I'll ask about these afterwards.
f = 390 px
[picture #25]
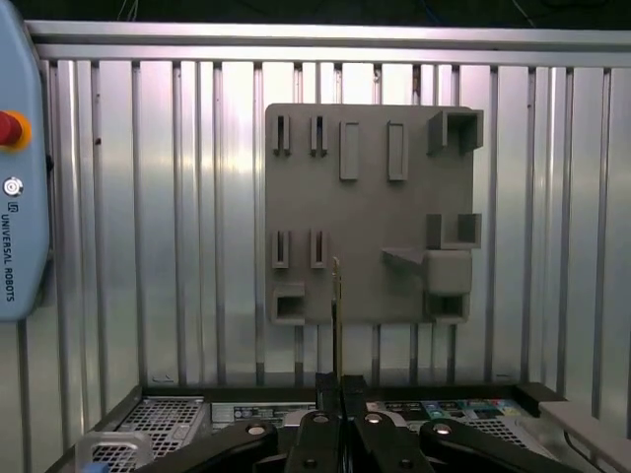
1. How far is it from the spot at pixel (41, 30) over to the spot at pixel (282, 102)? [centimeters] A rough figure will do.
24 centimetres.
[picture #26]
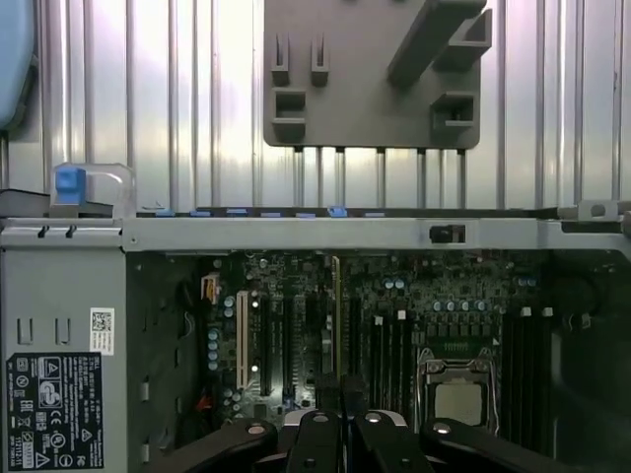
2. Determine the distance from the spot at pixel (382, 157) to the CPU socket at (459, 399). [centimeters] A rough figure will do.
24 centimetres.
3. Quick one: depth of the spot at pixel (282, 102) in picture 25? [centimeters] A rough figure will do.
39 centimetres.
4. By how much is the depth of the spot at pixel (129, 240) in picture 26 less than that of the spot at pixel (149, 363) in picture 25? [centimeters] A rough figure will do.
19 centimetres.
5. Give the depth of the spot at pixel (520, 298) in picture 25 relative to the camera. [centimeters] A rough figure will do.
40 centimetres.
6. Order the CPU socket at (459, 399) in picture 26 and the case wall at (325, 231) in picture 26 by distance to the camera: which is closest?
The case wall.
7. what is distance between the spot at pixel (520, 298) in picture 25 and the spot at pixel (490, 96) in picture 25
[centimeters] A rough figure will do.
21 centimetres.
